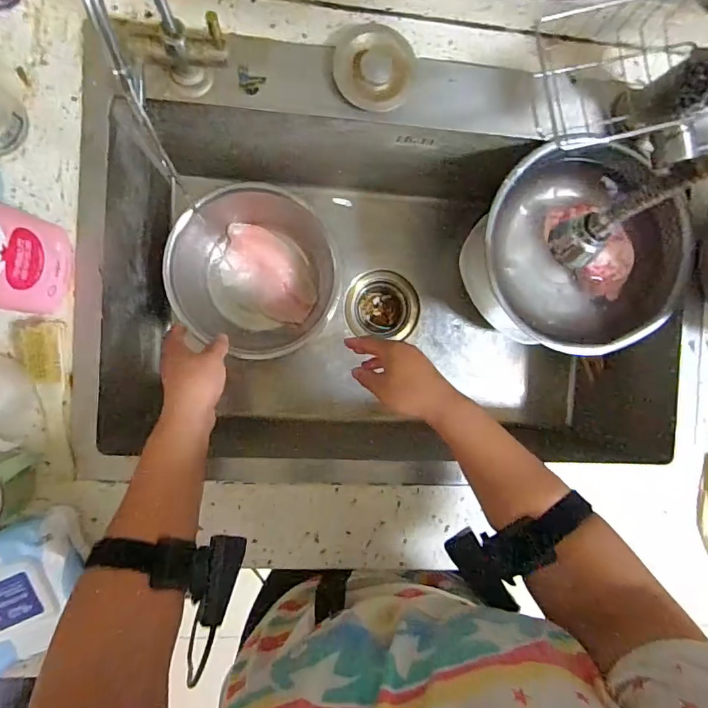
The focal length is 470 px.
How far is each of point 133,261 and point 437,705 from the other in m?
0.501

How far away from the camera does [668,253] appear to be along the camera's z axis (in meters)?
0.545

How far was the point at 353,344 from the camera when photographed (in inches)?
20.39

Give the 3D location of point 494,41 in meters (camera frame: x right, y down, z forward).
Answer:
(0.149, -0.332, 0.500)

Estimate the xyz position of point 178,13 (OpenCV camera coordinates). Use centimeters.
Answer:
(-17.4, -33.7, 46.6)

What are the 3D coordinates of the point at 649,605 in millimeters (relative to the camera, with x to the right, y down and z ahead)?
(198, 168, 315)

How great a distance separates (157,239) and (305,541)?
406mm

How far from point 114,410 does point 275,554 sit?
0.727 feet

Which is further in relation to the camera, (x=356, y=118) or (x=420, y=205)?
(x=420, y=205)

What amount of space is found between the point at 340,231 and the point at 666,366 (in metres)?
0.455

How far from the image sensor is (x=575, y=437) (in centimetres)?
69.8

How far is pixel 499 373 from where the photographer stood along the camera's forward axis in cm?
71.5

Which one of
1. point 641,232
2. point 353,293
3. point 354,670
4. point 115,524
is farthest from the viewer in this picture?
point 353,293

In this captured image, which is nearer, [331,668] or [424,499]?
[331,668]

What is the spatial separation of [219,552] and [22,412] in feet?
0.762

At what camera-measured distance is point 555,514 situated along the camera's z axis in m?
0.369

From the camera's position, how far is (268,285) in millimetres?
648

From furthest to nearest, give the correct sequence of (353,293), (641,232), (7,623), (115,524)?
(353,293), (641,232), (7,623), (115,524)

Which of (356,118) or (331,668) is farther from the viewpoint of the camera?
(356,118)

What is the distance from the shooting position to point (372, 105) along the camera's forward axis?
490 millimetres

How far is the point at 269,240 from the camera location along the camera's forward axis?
0.643 metres

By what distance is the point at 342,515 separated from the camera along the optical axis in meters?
0.500

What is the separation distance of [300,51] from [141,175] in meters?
0.223
